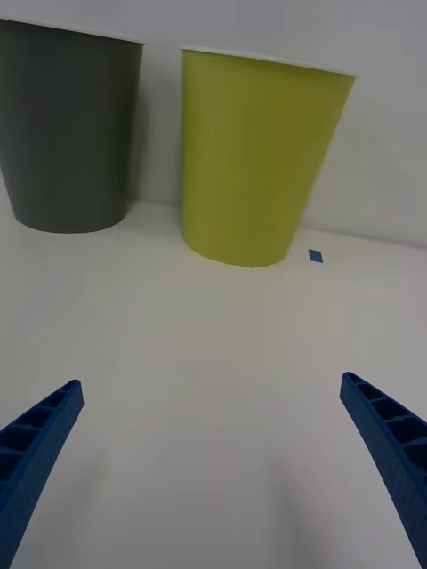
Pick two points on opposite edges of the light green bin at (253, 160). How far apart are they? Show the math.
Actual span ≈ 22.7 cm
Opposite edges: (239, 265), (269, 61)
Span in the image = sqrt((269 - 239)^2 + (265 - 61)^2) = 206 px
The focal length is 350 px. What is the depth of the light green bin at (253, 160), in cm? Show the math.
Depth = focal length * actual span / span in the image = 350 * 22.7 / 206 = 38.6 cm
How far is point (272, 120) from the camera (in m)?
0.35
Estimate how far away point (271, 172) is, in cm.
38.7
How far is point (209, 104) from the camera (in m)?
0.36
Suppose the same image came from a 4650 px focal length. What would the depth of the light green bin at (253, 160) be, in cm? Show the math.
Depth = focal length * actual span / span in the image = 4650 * 22.7 / 206 = 512.4 cm
